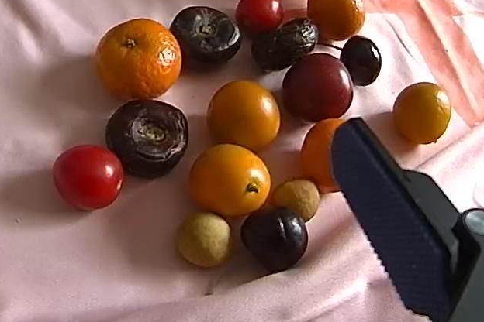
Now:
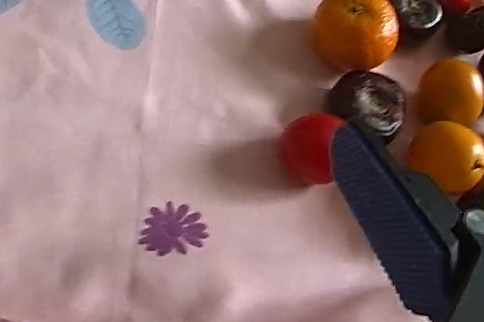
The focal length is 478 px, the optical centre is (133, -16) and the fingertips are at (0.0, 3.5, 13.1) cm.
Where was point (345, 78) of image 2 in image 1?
[122, 109]
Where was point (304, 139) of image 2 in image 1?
[74, 170]
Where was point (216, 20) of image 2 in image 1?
[12, 63]
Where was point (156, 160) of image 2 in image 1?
out of view
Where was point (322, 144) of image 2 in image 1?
[90, 174]
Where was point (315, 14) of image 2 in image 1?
[97, 50]
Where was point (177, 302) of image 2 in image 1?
out of view
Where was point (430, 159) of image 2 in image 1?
[203, 183]
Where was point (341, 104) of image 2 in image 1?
[117, 134]
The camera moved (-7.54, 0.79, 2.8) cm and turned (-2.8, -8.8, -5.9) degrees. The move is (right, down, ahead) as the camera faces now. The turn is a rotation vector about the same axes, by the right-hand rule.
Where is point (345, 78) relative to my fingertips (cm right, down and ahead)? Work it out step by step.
Same point in image 1: (122, 109)
Lens distortion: too large to triangulate
Estimated depth ≈ 20.6 cm
Right of the camera ≈ 10.0 cm
Down from the camera ≈ 4.4 cm
Offset = (right, down, depth) − fingertips = (10.0, 4.4, 20.6) − (0.0, 3.5, 13.1) = (10.0, 0.9, 7.5) cm
Between the fingers? no
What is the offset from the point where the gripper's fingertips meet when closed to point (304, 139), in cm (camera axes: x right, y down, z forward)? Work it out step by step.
Same point in image 1: (74, 170)
Lens distortion: too large to triangulate
Estimated depth ≈ 17.8 cm
Right of the camera ≈ 6.9 cm
Down from the camera ≈ 6.3 cm
Offset = (right, down, depth) − fingertips = (6.9, 6.3, 17.8) − (0.0, 3.5, 13.1) = (6.9, 2.8, 4.7) cm
Between the fingers? no
